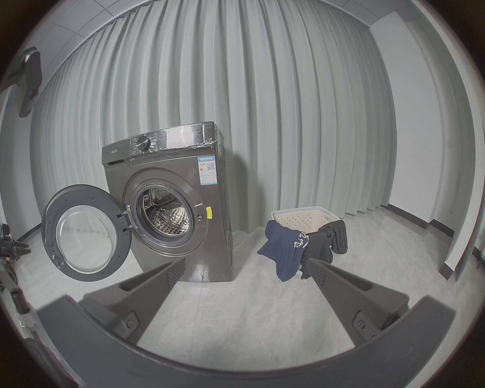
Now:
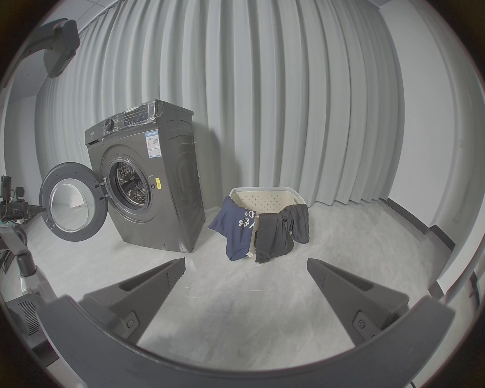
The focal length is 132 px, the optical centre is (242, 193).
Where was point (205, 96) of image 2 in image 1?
[229, 120]
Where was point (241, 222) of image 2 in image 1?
[296, 243]
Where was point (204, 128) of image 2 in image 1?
[230, 152]
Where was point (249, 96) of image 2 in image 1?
[274, 122]
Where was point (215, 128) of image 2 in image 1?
[240, 152]
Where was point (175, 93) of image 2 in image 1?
[198, 115]
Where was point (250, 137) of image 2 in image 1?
[275, 161]
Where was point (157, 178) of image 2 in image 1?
[208, 207]
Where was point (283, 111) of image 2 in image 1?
[301, 135]
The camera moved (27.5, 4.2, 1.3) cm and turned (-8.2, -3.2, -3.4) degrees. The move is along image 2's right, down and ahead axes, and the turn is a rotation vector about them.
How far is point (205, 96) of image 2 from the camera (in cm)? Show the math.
Same point in image 1: (229, 120)
Lens distortion: too large to triangulate
Depth ≈ 86.1 cm
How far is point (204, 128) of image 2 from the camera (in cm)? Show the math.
Same point in image 1: (230, 152)
Lens distortion: too large to triangulate
Depth ≈ 95.6 cm
